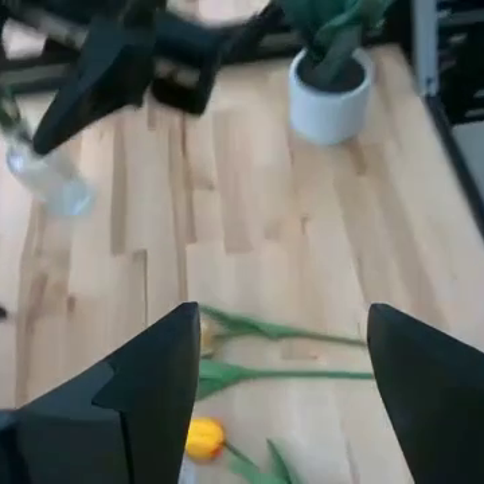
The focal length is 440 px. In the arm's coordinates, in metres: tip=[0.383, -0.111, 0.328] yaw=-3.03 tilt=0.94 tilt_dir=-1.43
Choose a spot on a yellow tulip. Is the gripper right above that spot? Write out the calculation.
Yellow tulip: at (203, 437)
Where the gripper would land: (274, 474)
Offset right in the image ≈ -0.062 m
Offset up in the image ≈ 0.027 m
Image right, in the arm's axes = (cos(yaw), sin(yaw)) = (cos(-3.03), sin(-3.03)) = (-0.994, -0.111)
Image up, in the arm's axes = (-sin(yaw), cos(yaw)) = (0.111, -0.994)
Move = offset right × image right + offset up × image up = -0.062 × (-0.994, -0.111) + 0.027 × (0.111, -0.994) = (0.065, -0.020) m
Target = tip + move = (0.383, -0.111) + (0.065, -0.020) = (0.448, -0.131) m
Length of the move = √(0.065² + (-0.020)²) = 0.068 m
Lined up (within 0.02 m)? 0.068 ≥ 0.02, so no
